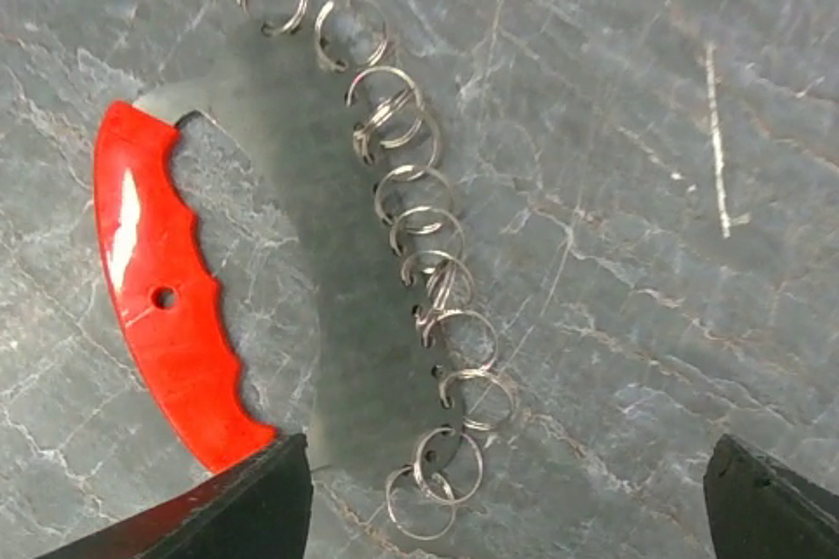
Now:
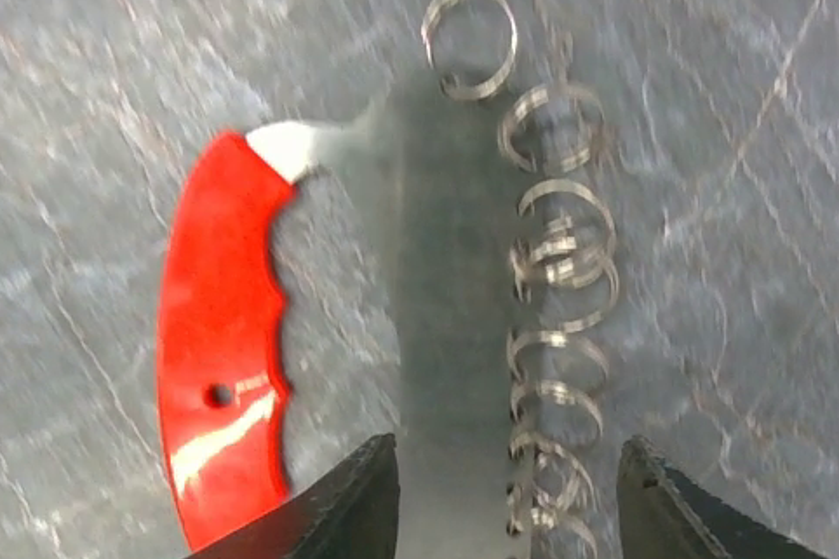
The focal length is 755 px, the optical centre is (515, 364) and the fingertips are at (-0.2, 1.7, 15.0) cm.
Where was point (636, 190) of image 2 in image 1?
[429, 68]
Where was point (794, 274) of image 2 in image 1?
[568, 96]
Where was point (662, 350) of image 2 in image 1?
[492, 177]
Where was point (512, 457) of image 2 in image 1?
[406, 285]
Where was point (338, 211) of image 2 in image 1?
[215, 141]
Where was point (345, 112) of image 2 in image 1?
[198, 71]
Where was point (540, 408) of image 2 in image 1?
[414, 241]
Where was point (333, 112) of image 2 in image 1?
[189, 73]
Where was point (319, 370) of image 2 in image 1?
[236, 263]
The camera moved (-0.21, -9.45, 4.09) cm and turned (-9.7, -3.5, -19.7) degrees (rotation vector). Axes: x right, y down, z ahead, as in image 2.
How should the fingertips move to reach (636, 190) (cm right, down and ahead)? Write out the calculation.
Same point in image 1: (429, 68)
Lens distortion: small
Without the rotation = (429, 68) rotated by (9.7, 3.5, 19.7) degrees = (606, -94)
Parallax in y = -94 - 190 = -284 px
Pixels from centre = -94 - 364 = -458 px
Depth = (focal length × move down - pixels from centre × move ahead) / parallax = (755 × (-9.45) - (-458) × 4.09) / (-284) = (-7134.75 - (-1873.22)) / (-284) = -5261.53 / (-284) = 18.5 cm
Right of the camera = (x - centre x) × depth / focal length = (636 - 515) × 18.5 / 755 = 3.0 cm
Down from the camera = (y - centre y) × depth / focal length = (190 - 364) × 18.5 / 755 = -4.3 cm
Offset = (right, down, depth) - fingertips = (3.0, -4.3, 18.5) - (-0.2, 1.7, 15.0) = (3.2, -6.0, 3.5) cm
Would the fingertips close on that exact spot? no
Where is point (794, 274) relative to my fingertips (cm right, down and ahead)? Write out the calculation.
Same point in image 1: (568, 96)
Lens distortion: small
Without the rotation = (568, 96) rotated by (9.7, 3.5, 19.7) degrees = (738, -14)
Parallax in y = -14 - 274 = -288 px
Pixels from centre = -14 - 364 = -378 px
Depth = (focal length × move down - pixels from centre × move ahead) / parallax = (755 × (-9.45) - (-378) × 4.09) / (-288) = (-7134.75 - (-1546.02)) / (-288) = -5588.73 / (-288) = 19.4 cm
Right of the camera = (x - centre x) × depth / focal length = (794 - 515) × 19.4 / 755 = 7.2 cm
Down from the camera = (y - centre y) × depth / focal length = (274 - 364) × 19.4 / 755 = -2.3 cm
Offset = (right, down, depth) - fingertips = (7.2, -2.3, 19.4) - (-0.2, 1.7, 15.0) = (7.4, -4.0, 4.4) cm
Would the fingertips close on that exact spot? no
